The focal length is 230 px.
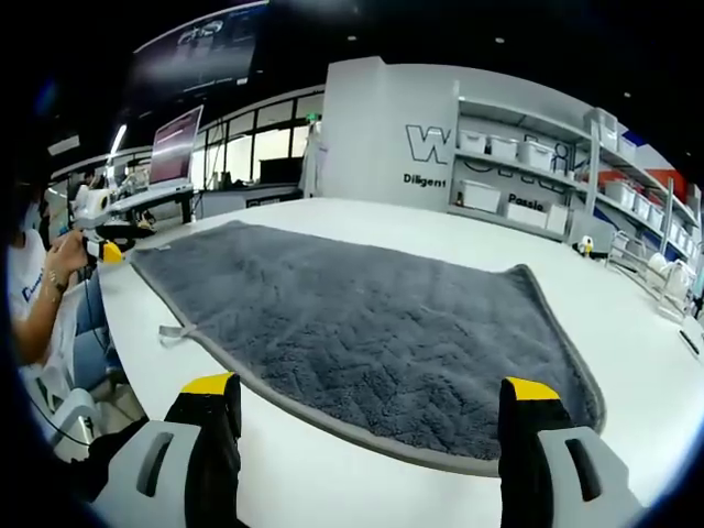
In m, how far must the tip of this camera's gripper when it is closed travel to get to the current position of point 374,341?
0.060

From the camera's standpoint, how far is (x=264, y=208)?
862 mm

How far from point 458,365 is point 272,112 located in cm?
482.8

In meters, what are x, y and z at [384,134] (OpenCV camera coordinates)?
(0.234, -1.708, 2.472)

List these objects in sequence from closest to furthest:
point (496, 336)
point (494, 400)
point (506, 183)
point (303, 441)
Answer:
point (303, 441) < point (494, 400) < point (496, 336) < point (506, 183)

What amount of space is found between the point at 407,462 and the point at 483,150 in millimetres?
2449

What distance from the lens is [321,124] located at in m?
2.542

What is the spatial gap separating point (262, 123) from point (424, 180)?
11.114 ft

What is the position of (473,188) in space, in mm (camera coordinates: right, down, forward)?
(1077, -856, 2030)

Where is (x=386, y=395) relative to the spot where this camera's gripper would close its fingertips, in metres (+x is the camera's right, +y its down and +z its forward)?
(0.003, 0.024, 0.010)

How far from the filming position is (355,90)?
228.0 cm

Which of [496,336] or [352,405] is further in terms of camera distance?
[496,336]

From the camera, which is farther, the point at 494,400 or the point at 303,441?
the point at 494,400

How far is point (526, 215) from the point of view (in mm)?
1881

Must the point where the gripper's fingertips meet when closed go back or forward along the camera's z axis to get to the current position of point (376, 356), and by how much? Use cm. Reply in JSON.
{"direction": "forward", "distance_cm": 4.3}

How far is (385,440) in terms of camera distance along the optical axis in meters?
0.107

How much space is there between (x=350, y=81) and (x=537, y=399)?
3343 mm

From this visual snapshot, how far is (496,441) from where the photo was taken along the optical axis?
0.098 meters

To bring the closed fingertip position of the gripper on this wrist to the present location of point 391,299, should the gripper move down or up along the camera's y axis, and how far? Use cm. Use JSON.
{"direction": "up", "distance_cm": 2.8}

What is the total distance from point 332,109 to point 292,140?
1.377 meters

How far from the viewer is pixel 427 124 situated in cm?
229.1

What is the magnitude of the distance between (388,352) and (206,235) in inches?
19.59

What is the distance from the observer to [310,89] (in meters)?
2.915

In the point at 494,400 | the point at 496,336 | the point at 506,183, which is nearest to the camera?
the point at 494,400

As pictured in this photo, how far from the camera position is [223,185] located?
7.350 feet

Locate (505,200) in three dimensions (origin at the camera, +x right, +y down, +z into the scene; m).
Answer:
(1.640, -0.865, 2.275)

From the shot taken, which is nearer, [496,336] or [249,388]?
[249,388]
